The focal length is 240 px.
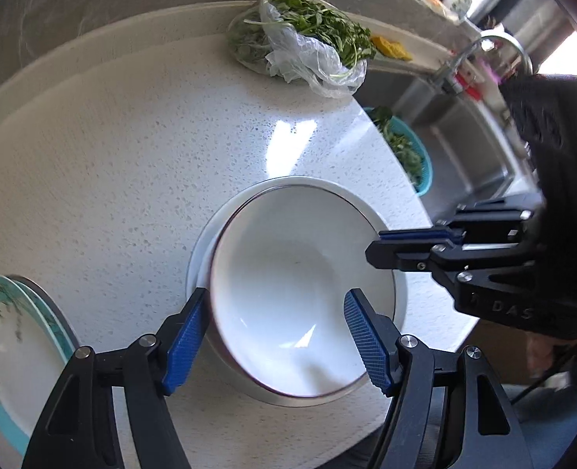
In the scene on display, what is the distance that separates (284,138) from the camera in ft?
0.823

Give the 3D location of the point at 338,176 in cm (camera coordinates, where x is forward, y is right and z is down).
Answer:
(25.8, 5.5, -6.5)

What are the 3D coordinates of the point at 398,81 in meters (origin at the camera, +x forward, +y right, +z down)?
(0.543, 0.324, -0.447)

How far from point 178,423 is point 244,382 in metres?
0.112

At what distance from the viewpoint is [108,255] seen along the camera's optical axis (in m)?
0.163

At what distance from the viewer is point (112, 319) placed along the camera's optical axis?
0.491 ft

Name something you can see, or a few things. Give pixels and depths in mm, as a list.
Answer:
- steel sink (465, 168): 739 mm
- dark-rimmed white bowl (297, 288): 146 mm
- larger white bowl (399, 293): 139 mm
- speckled white countertop (137, 168): 193 mm

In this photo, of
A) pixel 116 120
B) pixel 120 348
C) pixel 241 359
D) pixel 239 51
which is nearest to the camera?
pixel 241 359

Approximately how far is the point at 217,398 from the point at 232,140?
24.5 centimetres

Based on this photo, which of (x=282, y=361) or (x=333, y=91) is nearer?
(x=282, y=361)

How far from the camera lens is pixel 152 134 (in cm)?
20.7

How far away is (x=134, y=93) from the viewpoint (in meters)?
0.215

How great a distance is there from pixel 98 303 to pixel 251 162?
0.197 metres

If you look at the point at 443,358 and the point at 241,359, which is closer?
the point at 443,358

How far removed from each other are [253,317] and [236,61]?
0.340 meters

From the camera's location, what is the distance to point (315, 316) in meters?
0.142

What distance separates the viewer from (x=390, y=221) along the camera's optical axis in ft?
0.870

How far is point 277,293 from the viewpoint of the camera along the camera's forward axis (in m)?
0.140
